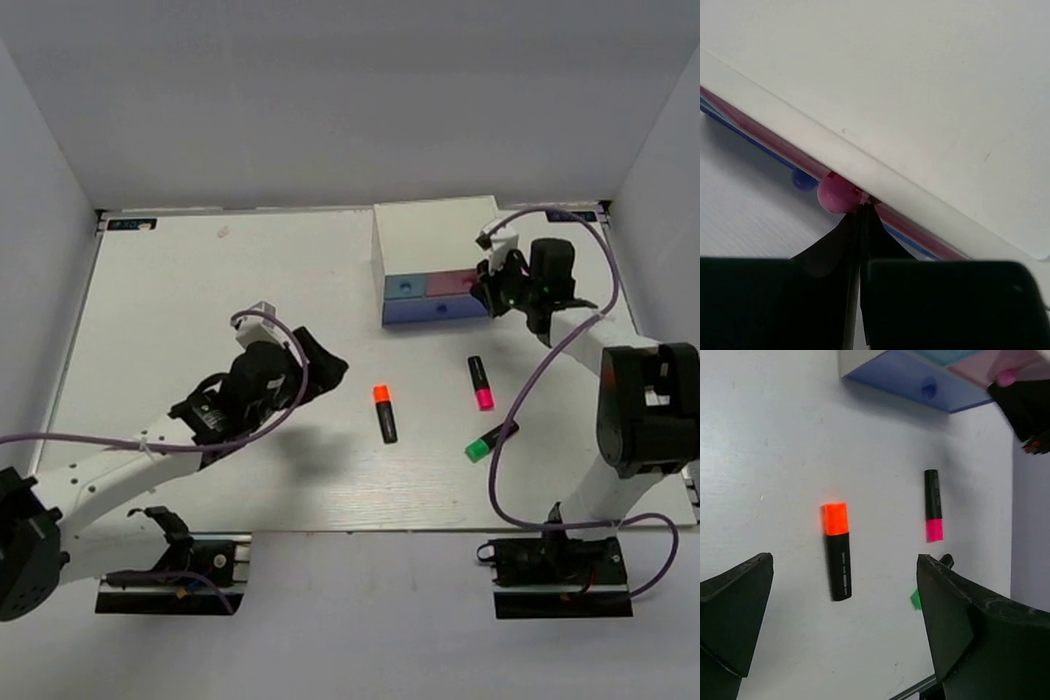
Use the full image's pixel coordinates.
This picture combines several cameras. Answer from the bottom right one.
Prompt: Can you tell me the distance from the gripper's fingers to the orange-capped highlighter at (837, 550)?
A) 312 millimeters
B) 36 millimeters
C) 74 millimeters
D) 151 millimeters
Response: D

